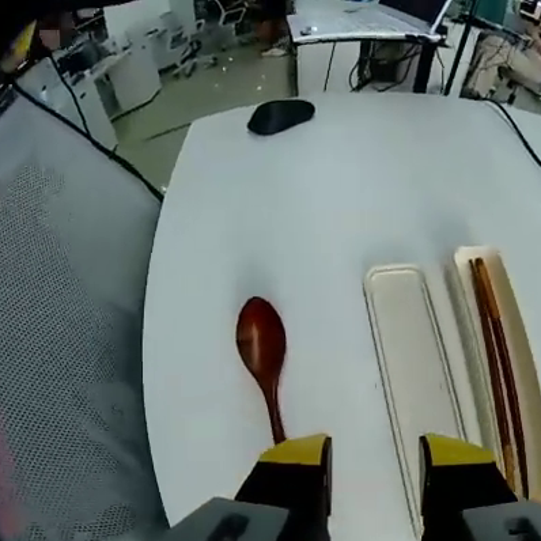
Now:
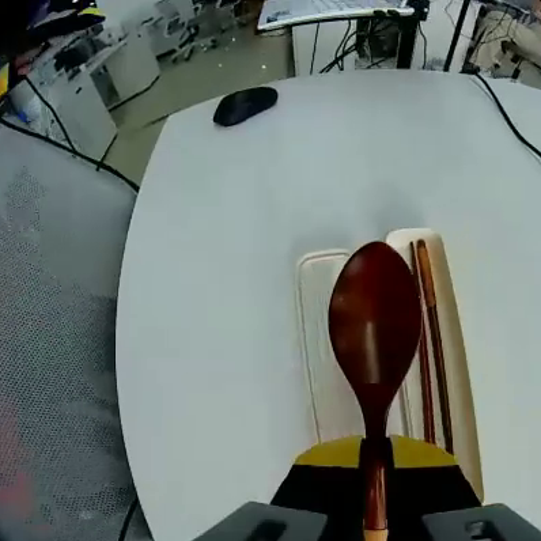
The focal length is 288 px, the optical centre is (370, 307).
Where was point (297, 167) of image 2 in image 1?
[347, 182]
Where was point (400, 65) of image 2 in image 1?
[417, 90]
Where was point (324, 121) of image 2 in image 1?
[365, 139]
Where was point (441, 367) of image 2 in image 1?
[509, 376]
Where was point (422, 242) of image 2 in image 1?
[480, 260]
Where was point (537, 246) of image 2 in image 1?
out of view
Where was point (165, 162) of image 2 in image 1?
[194, 166]
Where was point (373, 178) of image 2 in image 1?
[424, 197]
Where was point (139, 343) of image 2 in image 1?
[174, 360]
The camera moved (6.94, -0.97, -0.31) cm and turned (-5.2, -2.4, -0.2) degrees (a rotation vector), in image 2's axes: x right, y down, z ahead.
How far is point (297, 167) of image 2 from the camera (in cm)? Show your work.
Match in image 1: (347, 182)
Lens distortion: too large to triangulate
Depth by eye ≈ 28.8 cm
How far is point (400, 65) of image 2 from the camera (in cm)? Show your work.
Match in image 1: (417, 90)
Lens distortion: too large to triangulate
Depth by eye ≈ 53.3 cm
